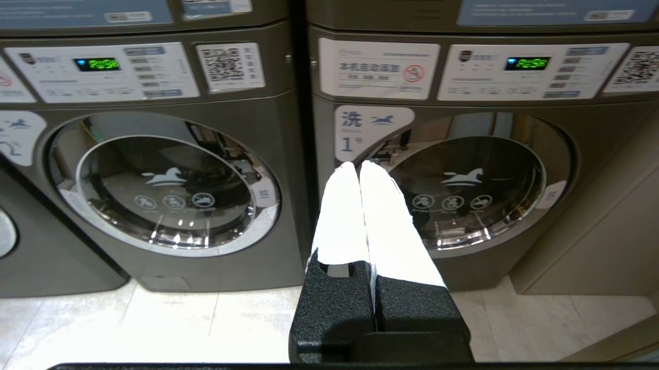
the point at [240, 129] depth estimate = 70.3 centimeters
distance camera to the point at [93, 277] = 120.6 centimeters
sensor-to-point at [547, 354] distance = 113.2 centimeters
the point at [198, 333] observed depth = 120.4 centimeters
